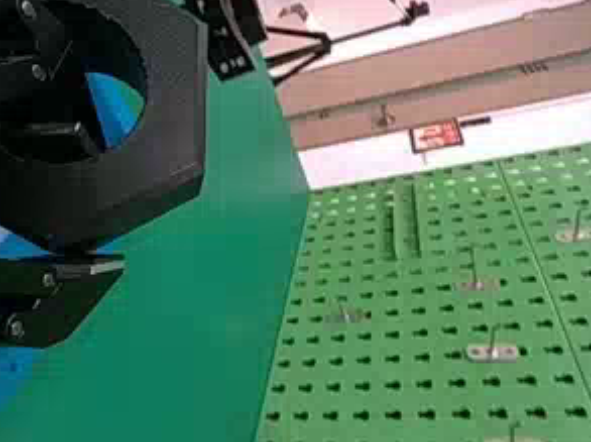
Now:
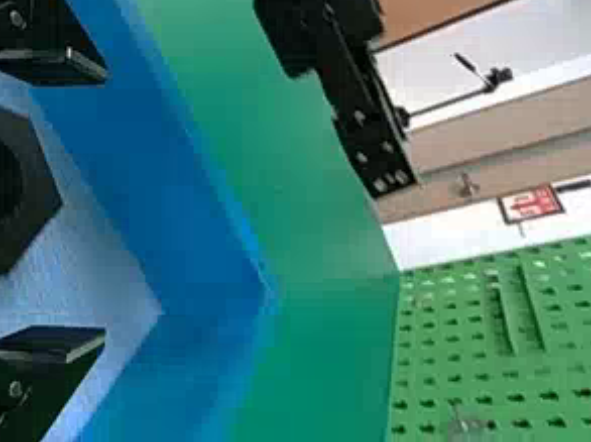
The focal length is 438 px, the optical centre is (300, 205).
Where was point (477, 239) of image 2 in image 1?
[386, 165]
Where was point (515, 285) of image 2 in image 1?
[406, 203]
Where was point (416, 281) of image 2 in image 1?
[324, 199]
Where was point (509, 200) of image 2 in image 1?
[419, 132]
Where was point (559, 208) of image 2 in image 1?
[460, 140]
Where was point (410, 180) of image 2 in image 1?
[249, 66]
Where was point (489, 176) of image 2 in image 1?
[404, 109]
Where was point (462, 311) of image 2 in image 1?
[360, 225]
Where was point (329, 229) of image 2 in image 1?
[237, 141]
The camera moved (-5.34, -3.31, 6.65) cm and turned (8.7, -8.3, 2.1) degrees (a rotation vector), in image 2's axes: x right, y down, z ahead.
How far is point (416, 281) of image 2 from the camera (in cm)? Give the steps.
In image 1: (324, 199)
Lens distortion: small
With the camera's turn undone = (324, 199) rotated by (-8.7, 8.3, -2.1) degrees = (390, 264)
Parallax in x = 390 - 416 = -26 px
Pixels from centre = 390 - 300 = 90 px
Depth = (focal length * move right - pixels from centre * move ahead) / parallax = (438 * (-5.34) - 90 * 6.65) / (-26) = (-2338.92 - 598.5) / (-26) = -2937.42 / (-26) = 113.0 cm
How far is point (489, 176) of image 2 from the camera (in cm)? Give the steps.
In image 1: (404, 109)
Lens distortion: small
With the camera's turn undone = (404, 109) rotated by (-8.7, 8.3, -2.1) degrees = (468, 169)
Parallax in x = 468 - 489 = -21 px
Pixels from centre = 468 - 300 = 168 px
Depth = (focal length * move right - pixels from centre * move ahead) / parallax = (438 * (-5.34) - 168 * 6.65) / (-21) = (-2338.92 - 1117.2) / (-21) = -3456.12 / (-21) = 164.6 cm
